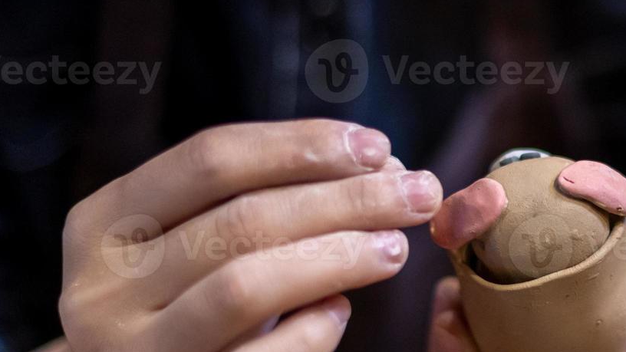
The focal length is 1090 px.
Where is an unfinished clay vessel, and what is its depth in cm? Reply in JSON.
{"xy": [550, 278], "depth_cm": 31.3}
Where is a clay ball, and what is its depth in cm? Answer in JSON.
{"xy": [538, 225], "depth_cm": 31.4}
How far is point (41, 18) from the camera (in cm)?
42.8
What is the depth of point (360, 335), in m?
0.471
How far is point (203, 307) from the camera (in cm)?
29.6
